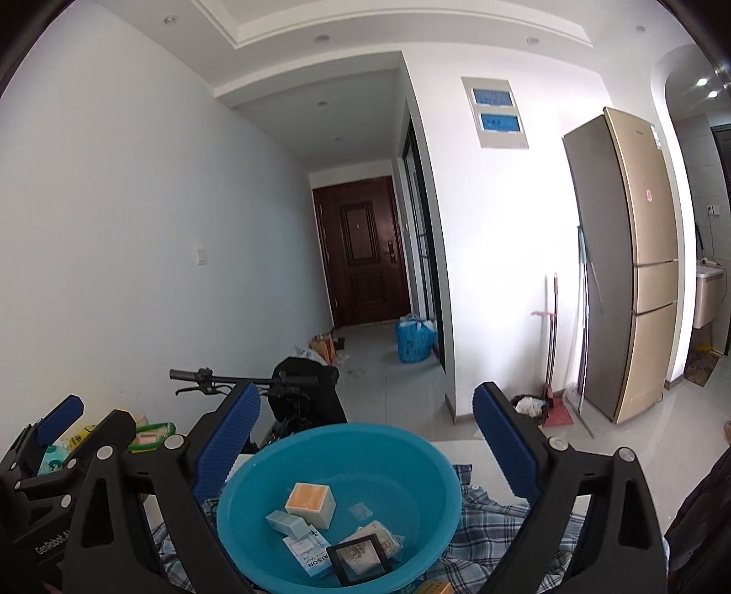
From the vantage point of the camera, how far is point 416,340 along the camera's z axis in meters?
2.733

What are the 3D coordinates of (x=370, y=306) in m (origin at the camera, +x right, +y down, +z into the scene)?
(0.103, 0.015, 4.336)

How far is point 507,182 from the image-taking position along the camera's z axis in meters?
1.320

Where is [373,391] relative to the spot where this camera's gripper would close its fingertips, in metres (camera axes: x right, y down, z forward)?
(0.075, 0.694, 2.173)

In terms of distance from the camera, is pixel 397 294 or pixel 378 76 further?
pixel 397 294

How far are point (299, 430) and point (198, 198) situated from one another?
51.62 inches

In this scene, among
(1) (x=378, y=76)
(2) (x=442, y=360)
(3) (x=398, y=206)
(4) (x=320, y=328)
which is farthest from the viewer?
(3) (x=398, y=206)

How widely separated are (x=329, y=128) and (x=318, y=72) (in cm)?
113.0

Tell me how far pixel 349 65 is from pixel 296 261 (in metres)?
2.045

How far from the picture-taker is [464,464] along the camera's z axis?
1.465 feet

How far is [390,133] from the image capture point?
2774mm

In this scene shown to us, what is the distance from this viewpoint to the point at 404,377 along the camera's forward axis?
2479 mm

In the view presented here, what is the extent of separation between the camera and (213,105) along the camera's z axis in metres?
1.311

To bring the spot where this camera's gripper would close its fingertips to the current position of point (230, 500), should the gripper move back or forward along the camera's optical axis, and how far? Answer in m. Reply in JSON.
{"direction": "forward", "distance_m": 0.179}

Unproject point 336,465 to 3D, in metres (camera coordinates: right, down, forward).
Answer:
(-0.051, 0.296, 0.459)

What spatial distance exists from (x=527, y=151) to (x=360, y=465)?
173.4 centimetres

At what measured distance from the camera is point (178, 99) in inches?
37.61

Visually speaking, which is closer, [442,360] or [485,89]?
[485,89]

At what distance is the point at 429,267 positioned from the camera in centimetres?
271.4

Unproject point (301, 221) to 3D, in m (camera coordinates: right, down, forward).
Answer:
(-0.773, -1.037, 3.327)

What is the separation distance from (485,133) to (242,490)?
1798mm

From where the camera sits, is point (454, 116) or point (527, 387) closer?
point (454, 116)

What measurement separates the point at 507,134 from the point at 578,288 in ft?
3.411

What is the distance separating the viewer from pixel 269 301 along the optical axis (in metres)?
2.166

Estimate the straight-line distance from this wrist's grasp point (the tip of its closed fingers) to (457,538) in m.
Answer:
0.360

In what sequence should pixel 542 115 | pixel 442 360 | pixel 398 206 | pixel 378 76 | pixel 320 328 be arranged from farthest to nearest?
1. pixel 398 206
2. pixel 320 328
3. pixel 442 360
4. pixel 378 76
5. pixel 542 115

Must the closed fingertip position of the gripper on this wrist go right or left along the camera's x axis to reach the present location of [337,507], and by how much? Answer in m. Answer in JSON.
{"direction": "left", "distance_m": 0.046}
